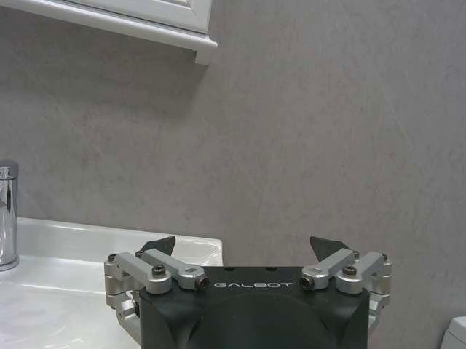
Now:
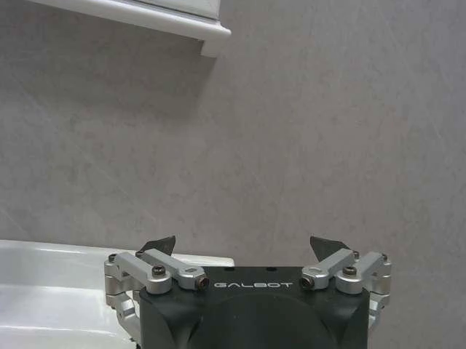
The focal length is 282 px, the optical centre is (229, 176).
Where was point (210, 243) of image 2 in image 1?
[202, 226]
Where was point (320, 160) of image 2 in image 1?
[298, 154]
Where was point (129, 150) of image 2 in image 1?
[133, 143]
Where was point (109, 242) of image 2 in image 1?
[113, 222]
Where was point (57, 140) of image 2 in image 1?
[72, 133]
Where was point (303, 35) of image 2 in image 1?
[284, 47]
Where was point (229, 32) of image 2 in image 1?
[216, 44]
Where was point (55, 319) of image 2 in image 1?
[67, 283]
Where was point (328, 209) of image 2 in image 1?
[307, 199]
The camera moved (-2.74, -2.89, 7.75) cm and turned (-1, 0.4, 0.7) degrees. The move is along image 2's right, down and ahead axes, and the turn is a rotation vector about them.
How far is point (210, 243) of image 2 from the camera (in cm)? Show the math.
Same point in image 1: (202, 226)
Lens distortion: small
Without the rotation = (202, 226) rotated by (1, -0.4, -0.7) degrees = (201, 221)
Parallax in y = 221 - 243 = -22 px
Pixels from centre = 221 - 176 = 45 px
Depth = (focal length * move down - pixels from centre * move ahead) / parallax = (282 * (-2.89) - 45 * 7.75) / (-22) = (-814.98 - 348.75) / (-22) = -1163.73 / (-22) = 52.9 cm
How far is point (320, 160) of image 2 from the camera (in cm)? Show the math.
Same point in image 1: (298, 154)
Lens distortion: small
Without the rotation = (298, 154) rotated by (1, -0.4, -0.7) degrees = (296, 148)
Parallax in x = 296 - 320 = -24 px
Pixels from centre = 296 - 229 = 67 px
Depth = (focal length * move right - pixels from centre * move ahead) / parallax = (282 * (-2.74) - 67 * 7.75) / (-24) = (-772.68 - 519.25) / (-24) = -1291.93 / (-24) = 53.8 cm
